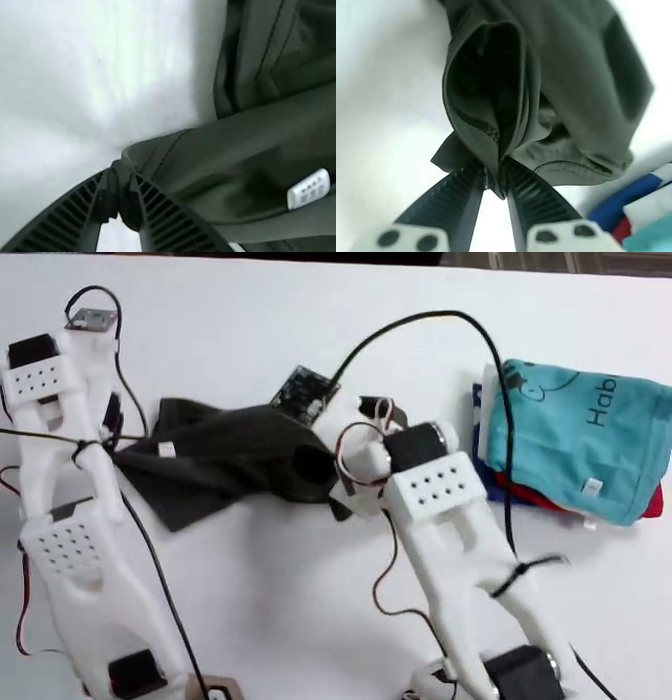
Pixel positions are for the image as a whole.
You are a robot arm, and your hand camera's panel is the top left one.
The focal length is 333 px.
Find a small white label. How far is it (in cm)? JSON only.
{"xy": [308, 189], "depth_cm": 14.3}
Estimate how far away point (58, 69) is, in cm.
14.0
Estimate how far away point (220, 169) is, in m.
0.141
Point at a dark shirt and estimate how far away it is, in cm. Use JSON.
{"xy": [271, 148], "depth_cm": 13.8}
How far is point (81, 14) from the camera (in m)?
0.132
